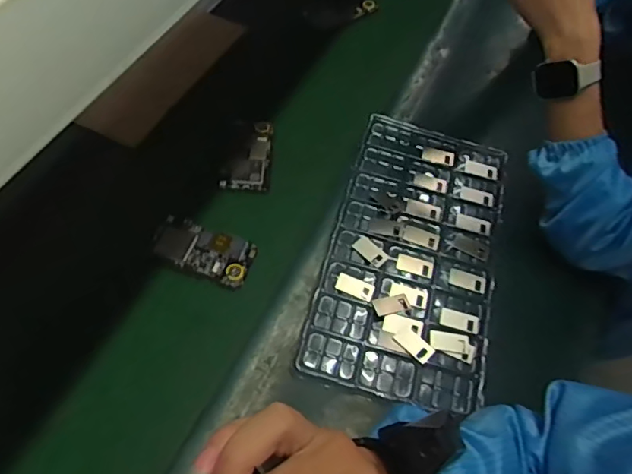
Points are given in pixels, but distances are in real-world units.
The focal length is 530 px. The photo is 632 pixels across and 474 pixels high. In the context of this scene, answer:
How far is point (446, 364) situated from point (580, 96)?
0.318 m

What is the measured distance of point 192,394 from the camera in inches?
22.03

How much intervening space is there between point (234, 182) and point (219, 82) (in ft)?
0.531

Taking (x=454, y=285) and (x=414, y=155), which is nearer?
(x=454, y=285)

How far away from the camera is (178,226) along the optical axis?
0.652 m

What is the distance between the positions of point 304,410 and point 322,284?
0.141m

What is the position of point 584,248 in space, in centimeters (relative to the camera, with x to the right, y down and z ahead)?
(31.0, 1.4, 61.6)

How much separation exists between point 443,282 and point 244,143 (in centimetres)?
32.0

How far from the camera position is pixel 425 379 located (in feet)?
1.887

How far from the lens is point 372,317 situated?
1.976ft

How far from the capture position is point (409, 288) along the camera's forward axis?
2.065 ft

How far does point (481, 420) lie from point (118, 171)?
1.602ft

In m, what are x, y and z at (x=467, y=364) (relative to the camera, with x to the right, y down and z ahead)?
(0.167, 0.141, 0.587)

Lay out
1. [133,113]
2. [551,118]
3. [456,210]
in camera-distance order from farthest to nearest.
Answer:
[133,113] → [456,210] → [551,118]

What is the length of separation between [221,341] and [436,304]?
25.0 centimetres

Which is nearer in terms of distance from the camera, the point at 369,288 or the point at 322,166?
the point at 369,288

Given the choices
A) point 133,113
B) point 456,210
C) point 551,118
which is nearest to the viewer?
point 551,118

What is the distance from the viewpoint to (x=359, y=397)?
56.0cm

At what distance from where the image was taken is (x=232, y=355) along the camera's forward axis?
574 millimetres

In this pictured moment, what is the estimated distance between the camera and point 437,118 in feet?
3.512

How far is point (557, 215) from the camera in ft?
2.017

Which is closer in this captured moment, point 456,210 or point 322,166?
point 456,210

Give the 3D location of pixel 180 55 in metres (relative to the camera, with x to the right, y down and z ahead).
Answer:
(-0.204, -0.272, 0.801)
